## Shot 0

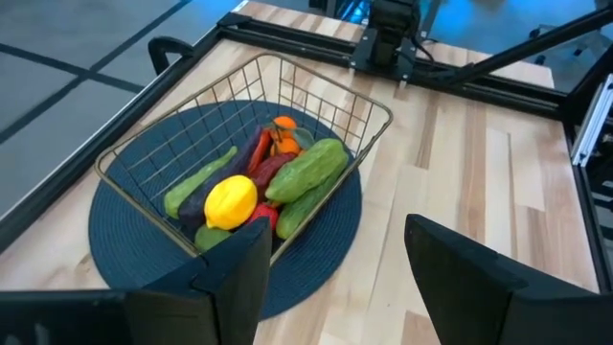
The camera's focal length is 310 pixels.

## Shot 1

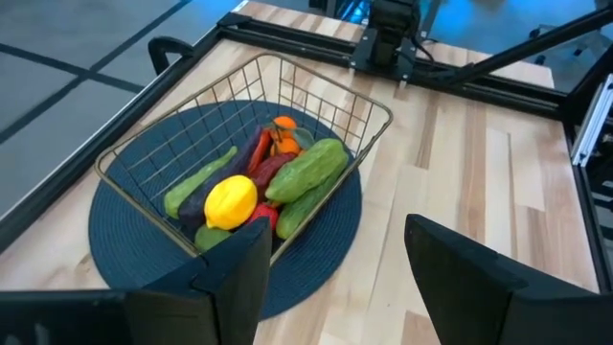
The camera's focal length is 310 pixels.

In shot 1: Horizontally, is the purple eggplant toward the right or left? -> Left
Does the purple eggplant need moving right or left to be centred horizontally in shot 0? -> Right
